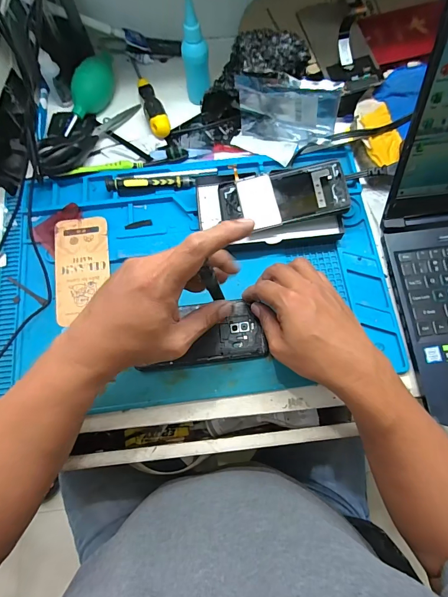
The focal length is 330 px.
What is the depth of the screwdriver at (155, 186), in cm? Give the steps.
Edges: (106, 187), (194, 182)
Actual size across the line of sight: about 11.7 cm
Apparent size = sqrt((194 - 106)^2 + (187 - 182)^2) = 88 px
Distance from the camera = focal length * actual size / apparent size = 330 * 11.7 / 88 = 43.9 cm
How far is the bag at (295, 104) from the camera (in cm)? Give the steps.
Edges: (238, 101), (338, 112)
Actual size across the line of sight: about 12.9 cm
Apparent size = sqrt((338 - 238)^2 + (112 - 101)^2) = 101 px
Distance from the camera = focal length * actual size / apparent size = 330 * 12.9 / 101 = 42.1 cm
